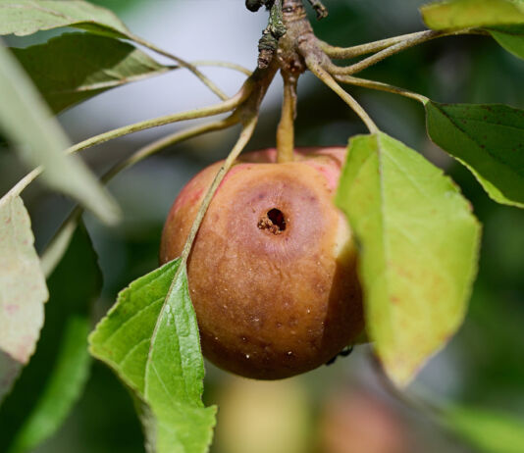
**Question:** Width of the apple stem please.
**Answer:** Around 0.3 cm.

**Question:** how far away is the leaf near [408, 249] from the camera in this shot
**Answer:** Around 23.3 cm.

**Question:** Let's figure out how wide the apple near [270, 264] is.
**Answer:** Around 5.4 cm.

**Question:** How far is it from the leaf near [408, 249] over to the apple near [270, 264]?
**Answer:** Around 4.2 cm.

